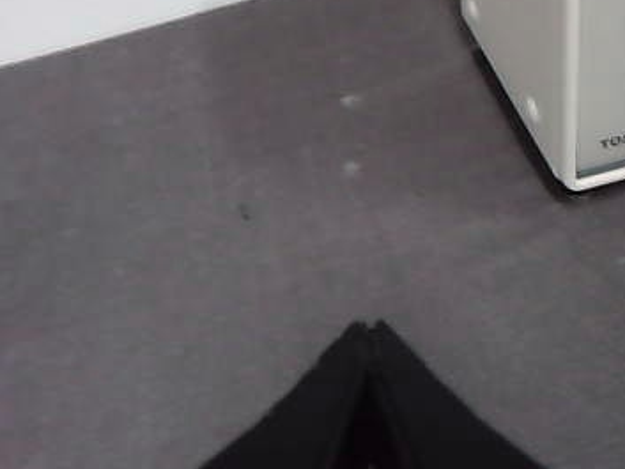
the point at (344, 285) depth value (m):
0.473
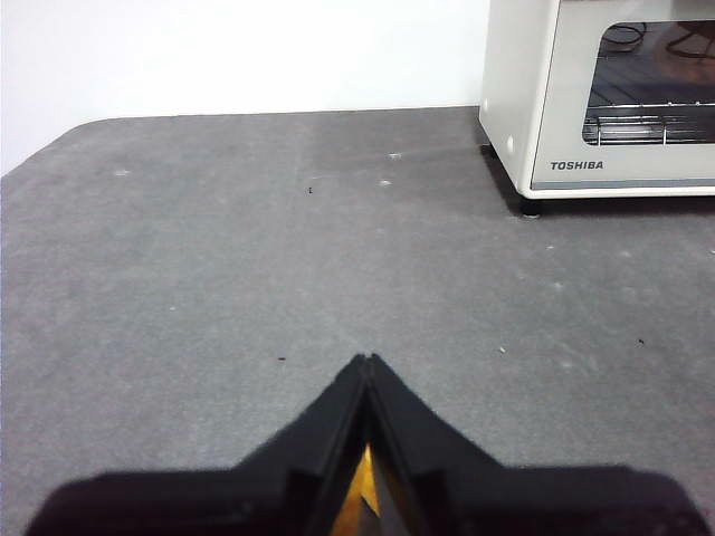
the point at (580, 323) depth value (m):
0.329
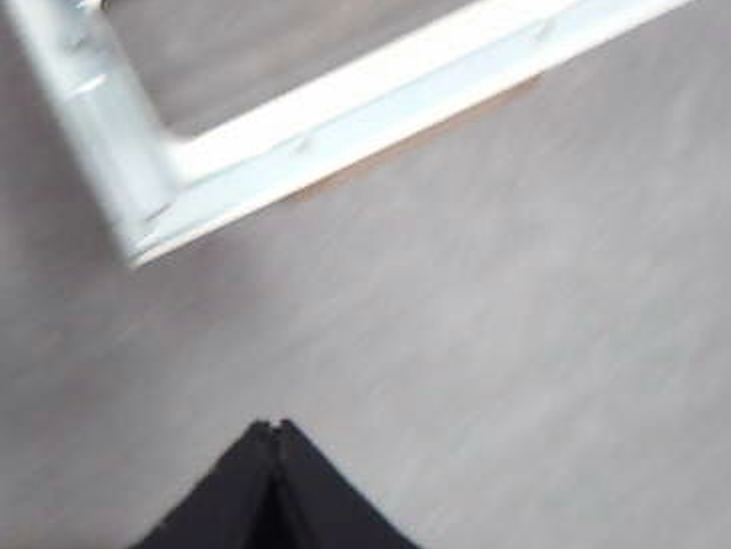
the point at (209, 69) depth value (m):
0.452
